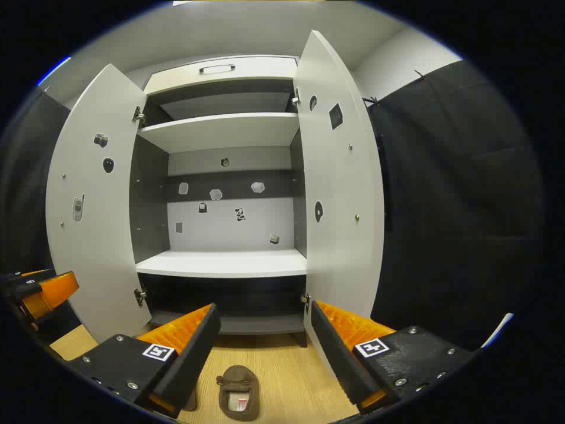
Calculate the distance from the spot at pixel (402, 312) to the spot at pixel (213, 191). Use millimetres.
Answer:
roughly 1232 mm
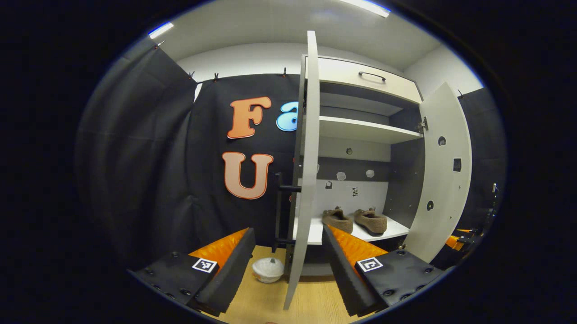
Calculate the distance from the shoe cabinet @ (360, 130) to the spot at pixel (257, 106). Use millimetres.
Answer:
roughly 640 mm
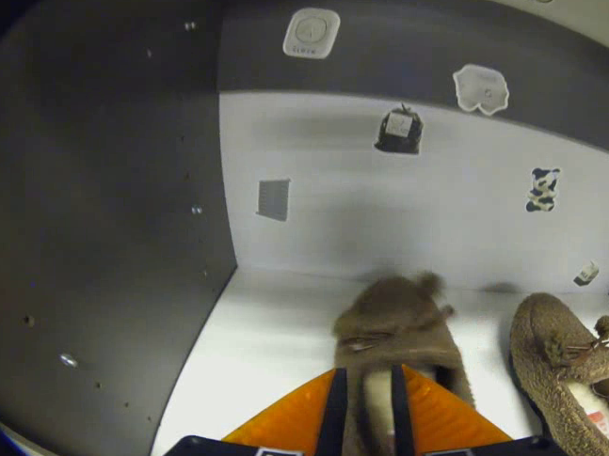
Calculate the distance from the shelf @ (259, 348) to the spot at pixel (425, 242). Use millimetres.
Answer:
roughly 193 mm
